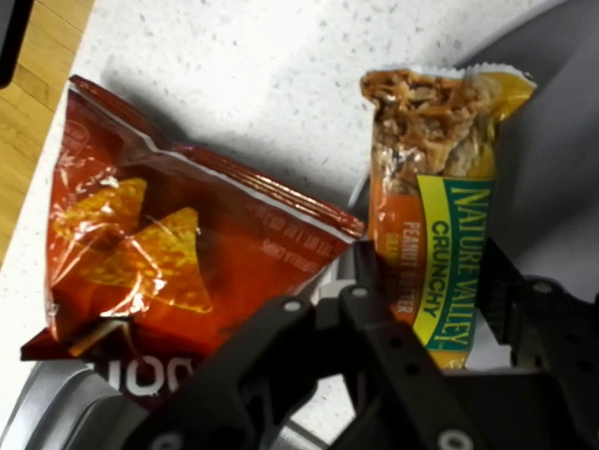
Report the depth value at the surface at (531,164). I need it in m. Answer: roughly 0.172 metres
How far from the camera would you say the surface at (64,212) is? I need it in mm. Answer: roughly 183 millimetres
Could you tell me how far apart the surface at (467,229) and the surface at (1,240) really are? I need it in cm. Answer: roughly 169.1 centimetres
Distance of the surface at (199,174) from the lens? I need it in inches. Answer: roughly 7.2 inches
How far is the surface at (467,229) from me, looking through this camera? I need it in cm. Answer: roughly 14.6 centimetres
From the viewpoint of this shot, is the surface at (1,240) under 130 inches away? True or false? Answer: true
